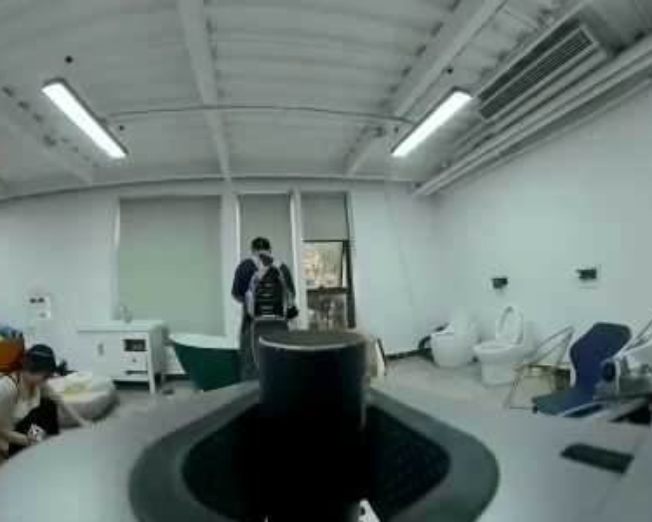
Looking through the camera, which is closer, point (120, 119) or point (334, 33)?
point (334, 33)

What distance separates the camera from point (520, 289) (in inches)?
104.21

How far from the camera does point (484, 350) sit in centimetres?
237.6

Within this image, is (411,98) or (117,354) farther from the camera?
(117,354)

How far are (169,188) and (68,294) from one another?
1966 mm

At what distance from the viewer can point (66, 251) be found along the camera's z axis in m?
2.532

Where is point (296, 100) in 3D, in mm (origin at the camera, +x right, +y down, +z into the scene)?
(-250, -1446, 2110)

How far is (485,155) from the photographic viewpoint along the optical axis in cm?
260.6

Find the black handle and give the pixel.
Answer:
[310,467]

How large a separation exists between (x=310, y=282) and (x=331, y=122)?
2.097m

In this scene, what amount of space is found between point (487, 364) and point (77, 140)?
15.884ft

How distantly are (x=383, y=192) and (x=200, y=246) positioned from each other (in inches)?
106.59

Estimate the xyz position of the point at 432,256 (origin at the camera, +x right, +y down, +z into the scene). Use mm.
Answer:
(1612, -61, 3856)

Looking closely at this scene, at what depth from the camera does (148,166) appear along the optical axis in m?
2.790

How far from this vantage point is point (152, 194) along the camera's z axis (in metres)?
2.978

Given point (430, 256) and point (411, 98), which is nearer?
point (411, 98)

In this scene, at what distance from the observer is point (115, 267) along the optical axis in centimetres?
277.9

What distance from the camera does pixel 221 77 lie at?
170.2cm
